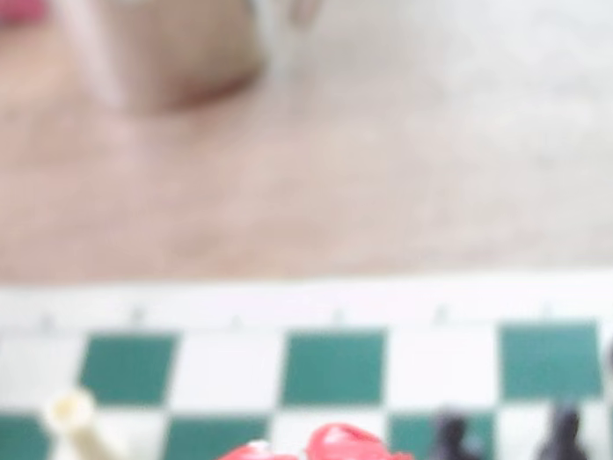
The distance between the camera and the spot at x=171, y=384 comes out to 0.35 metres.
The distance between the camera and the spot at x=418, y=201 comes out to 0.38 metres.
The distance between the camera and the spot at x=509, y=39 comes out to 0.43 metres.
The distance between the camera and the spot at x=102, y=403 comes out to 0.35 metres.
